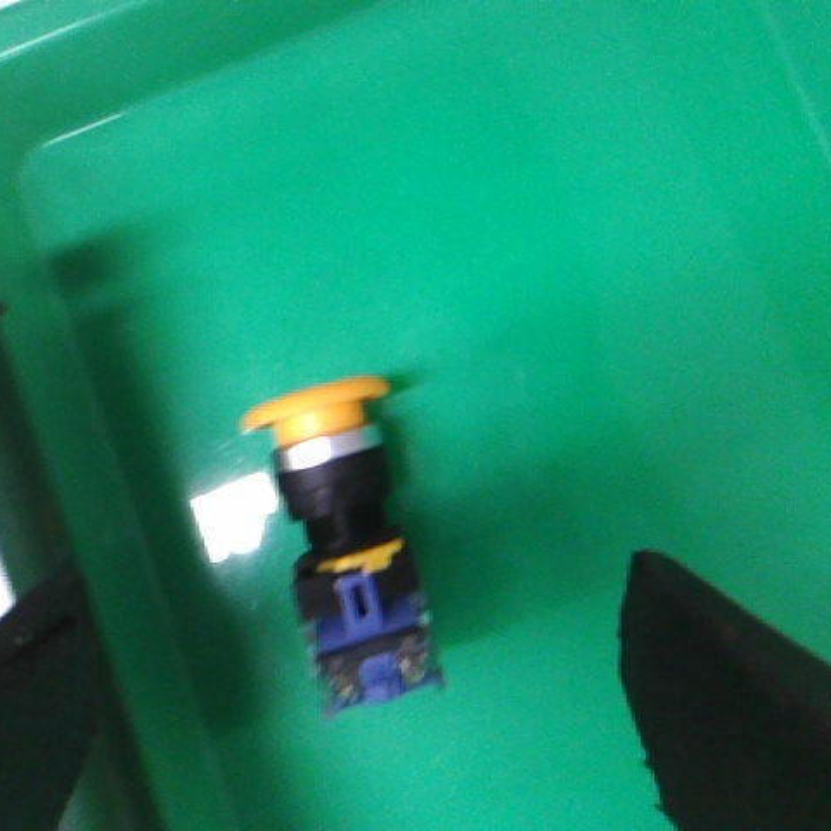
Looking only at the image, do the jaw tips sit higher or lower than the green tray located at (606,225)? lower
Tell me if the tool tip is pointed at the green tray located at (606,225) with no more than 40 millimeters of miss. no
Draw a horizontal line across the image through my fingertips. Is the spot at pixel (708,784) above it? no
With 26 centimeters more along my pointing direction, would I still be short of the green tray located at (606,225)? no
